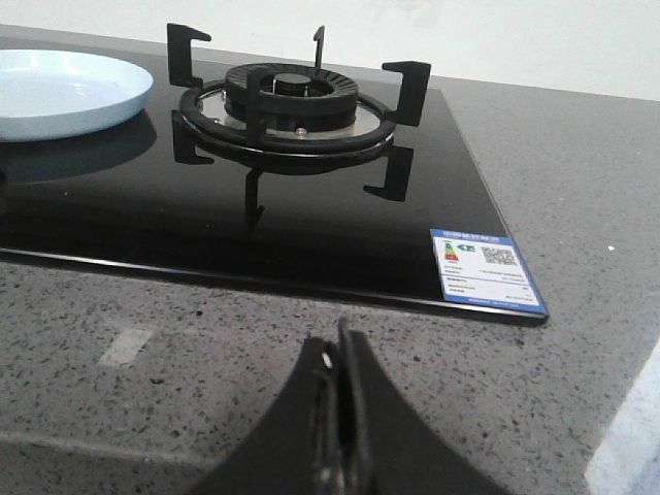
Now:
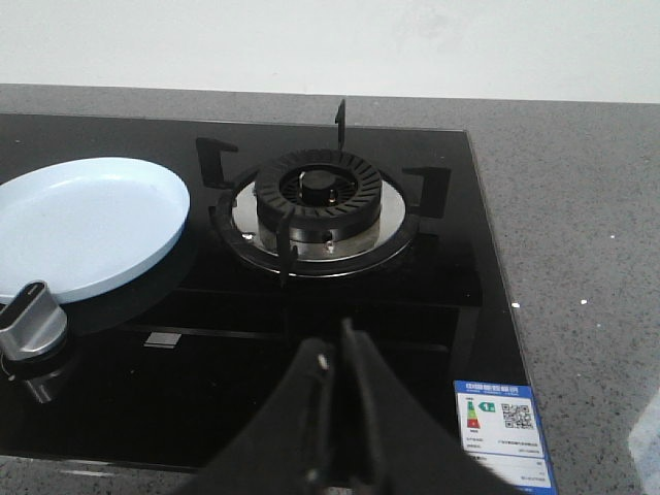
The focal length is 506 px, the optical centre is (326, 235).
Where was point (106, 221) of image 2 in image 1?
[58, 98]
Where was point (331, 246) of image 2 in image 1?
[302, 133]
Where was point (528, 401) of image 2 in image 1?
[510, 247]
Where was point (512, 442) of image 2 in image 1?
[494, 272]
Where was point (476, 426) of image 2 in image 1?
[455, 259]
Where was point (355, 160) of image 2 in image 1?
[331, 75]
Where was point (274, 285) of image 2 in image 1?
[238, 160]
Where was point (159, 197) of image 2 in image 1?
[120, 86]
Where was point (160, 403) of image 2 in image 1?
[95, 219]
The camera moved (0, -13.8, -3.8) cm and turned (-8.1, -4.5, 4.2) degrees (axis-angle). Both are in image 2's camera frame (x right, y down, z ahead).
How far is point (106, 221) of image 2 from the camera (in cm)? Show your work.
In image 1: (58, 98)
Lens distortion: small
Corrected for the turn = (58, 98) rotated by (8.1, 4.5, -4.2) degrees = (84, 44)
Disparity in y = 44 - 221 = -177 px
Pixels from centre = 44 - 235 = -191 px
Depth = (focal length · move down - pixels from centre · move ahead) / disparity = (506 · (-13.8) - (-191) · (-3.8)) / (-177) = (-6982.8 - 725.8) / (-177) = -7708.6 / (-177) = 43.6 cm
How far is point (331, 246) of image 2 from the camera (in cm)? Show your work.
In image 1: (302, 133)
Lens distortion: small
Corrected for the turn = (302, 133) rotated by (8.1, 4.5, -4.2) degrees = (331, 57)
Disparity in y = 57 - 246 = -189 px
Pixels from centre = 57 - 235 = -178 px
Depth = (focal length · move down - pixels from centre · move ahead) / disparity = (506 · (-13.8) - (-178) · (-3.8)) / (-189) = (-6982.8 - 676.4) / (-189) = -7659.2 / (-189) = 40.5 cm
